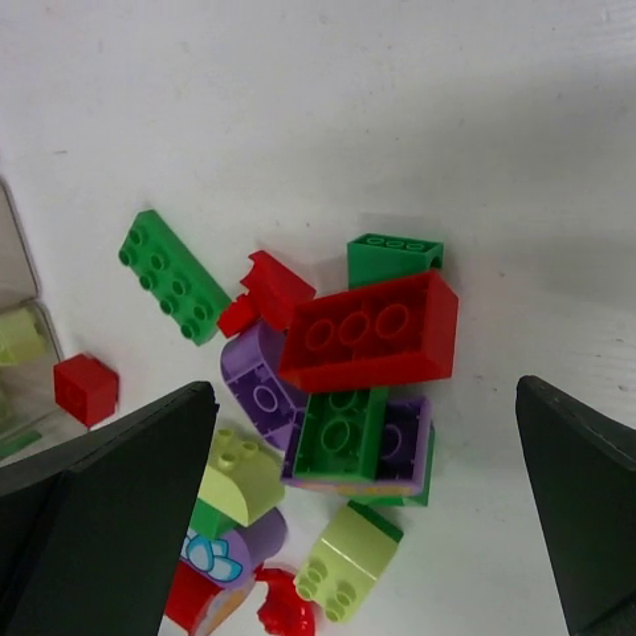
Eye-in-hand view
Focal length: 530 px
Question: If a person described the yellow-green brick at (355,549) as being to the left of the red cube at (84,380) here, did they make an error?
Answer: yes

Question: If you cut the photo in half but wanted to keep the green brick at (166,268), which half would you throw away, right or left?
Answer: right

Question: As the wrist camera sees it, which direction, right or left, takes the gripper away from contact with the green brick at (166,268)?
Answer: right

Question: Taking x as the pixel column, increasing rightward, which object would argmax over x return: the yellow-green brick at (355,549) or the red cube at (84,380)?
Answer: the yellow-green brick

